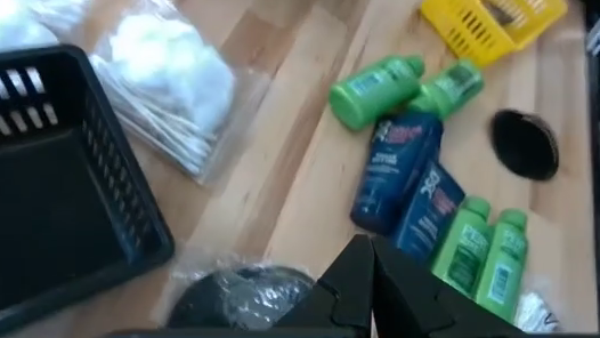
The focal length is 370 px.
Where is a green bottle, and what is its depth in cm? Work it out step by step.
Location: (380, 87)
Opposite edges: (368, 67), (389, 109)
Size in the image = sqrt((389 - 368)^2 + (109 - 67)^2) = 47 px
Actual size: about 3.7 cm
Depth = focal length * actual size / size in the image = 370 * 3.7 / 47 = 29.1 cm
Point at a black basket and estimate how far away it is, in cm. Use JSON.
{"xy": [69, 233], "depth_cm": 18.8}
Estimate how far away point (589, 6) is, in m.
0.564
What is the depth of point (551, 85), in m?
0.450
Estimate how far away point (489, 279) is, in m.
0.270
